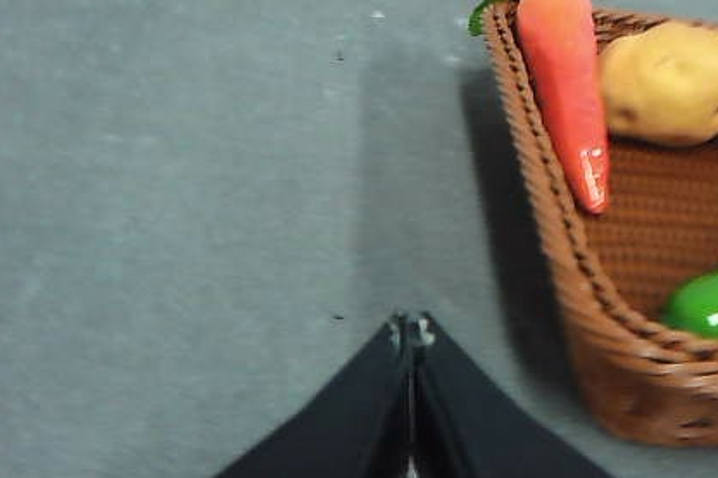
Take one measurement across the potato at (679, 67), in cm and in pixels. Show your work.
Physical size ~ 6.7 cm
Endpoints: (679, 21), (679, 145)
Size in pixels = 145 - 21 = 124 px
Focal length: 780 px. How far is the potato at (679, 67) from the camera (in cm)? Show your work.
Distance = focal length * physical size / size in pixels = 780 * 6.7 / 124 = 42.1 cm
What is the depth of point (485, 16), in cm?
43.3
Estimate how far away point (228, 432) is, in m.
0.252
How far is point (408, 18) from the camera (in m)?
0.582
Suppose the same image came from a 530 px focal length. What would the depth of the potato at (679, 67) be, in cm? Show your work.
Distance = focal length * physical size / size in pixels = 530 * 6.7 / 124 = 28.6 cm
